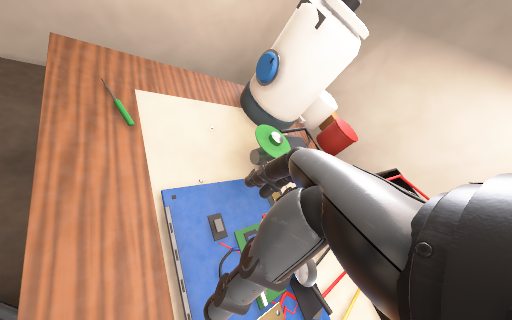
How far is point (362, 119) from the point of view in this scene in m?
2.08

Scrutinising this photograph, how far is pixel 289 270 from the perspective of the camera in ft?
0.29

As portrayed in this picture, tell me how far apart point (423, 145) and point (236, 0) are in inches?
86.10

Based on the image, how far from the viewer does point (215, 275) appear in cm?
63.3

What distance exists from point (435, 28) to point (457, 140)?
1.00 m

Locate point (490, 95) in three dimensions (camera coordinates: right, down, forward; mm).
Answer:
(1799, -495, 1393)

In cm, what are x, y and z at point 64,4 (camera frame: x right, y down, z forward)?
(-135.6, -110.1, 128.6)

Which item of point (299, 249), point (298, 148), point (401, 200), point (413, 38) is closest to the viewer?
point (401, 200)

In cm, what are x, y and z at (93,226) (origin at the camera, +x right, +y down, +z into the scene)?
(-49.4, 20.2, 55.3)

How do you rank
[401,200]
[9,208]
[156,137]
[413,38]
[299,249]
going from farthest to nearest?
[413,38] > [9,208] > [156,137] > [299,249] > [401,200]

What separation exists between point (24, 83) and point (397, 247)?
2313 millimetres

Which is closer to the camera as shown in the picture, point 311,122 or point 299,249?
point 299,249

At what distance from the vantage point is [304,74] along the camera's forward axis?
104.0 cm

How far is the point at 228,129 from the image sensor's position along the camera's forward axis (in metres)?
1.13

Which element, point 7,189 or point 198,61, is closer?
point 7,189

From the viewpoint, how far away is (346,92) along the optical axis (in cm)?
219.9

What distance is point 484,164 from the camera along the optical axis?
4.689 feet

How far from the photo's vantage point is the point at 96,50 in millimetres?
926

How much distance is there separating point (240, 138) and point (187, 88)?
1.504 feet

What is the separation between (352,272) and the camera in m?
0.06

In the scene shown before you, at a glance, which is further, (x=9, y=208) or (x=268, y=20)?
(x=268, y=20)

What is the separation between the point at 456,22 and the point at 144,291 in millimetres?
2694

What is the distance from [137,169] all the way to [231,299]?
2.486ft
